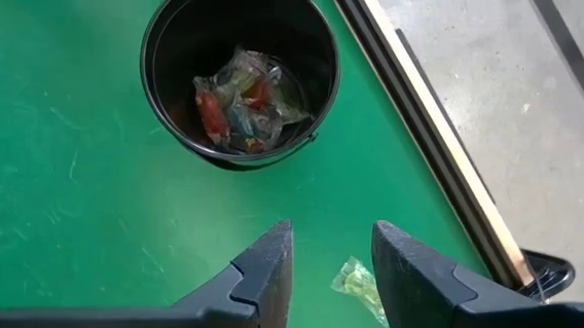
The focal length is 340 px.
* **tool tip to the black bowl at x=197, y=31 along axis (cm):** 22
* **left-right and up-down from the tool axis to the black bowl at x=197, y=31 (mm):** left: 107 / up: 77
